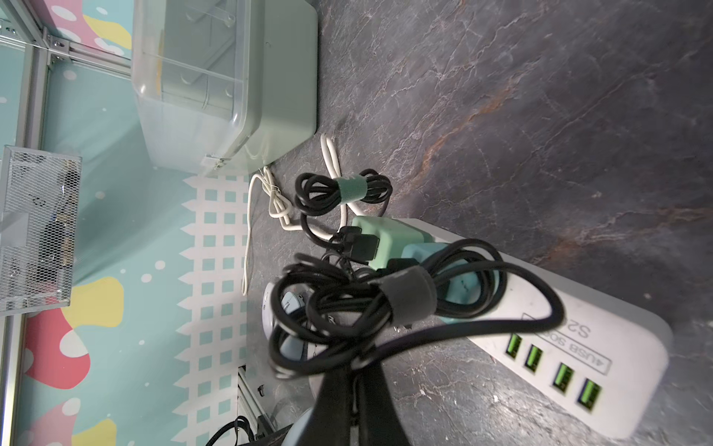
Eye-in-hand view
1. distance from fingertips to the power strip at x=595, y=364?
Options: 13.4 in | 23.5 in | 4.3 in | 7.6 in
4.3 in
